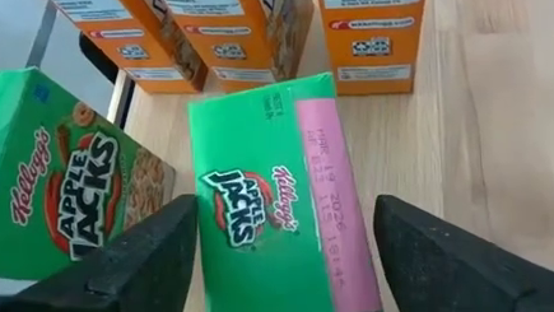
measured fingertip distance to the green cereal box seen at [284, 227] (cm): 0.8
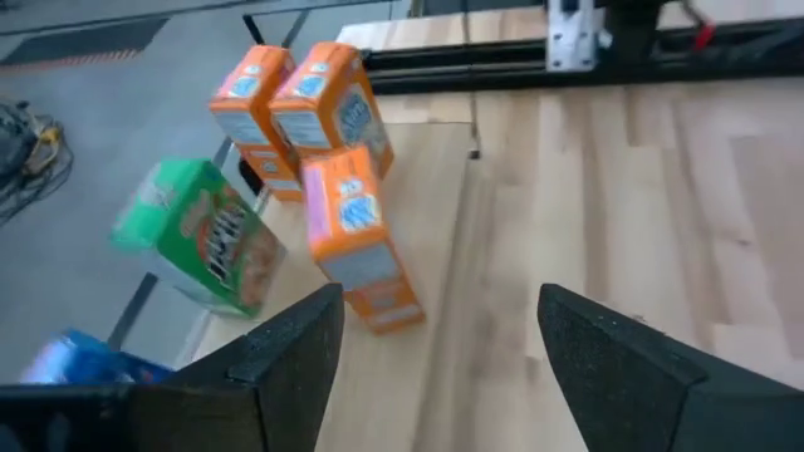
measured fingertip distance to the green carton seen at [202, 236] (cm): 22.6
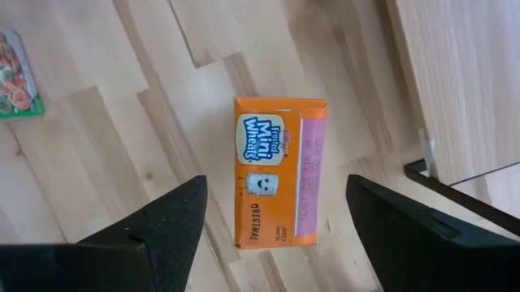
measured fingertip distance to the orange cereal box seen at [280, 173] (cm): 0.9
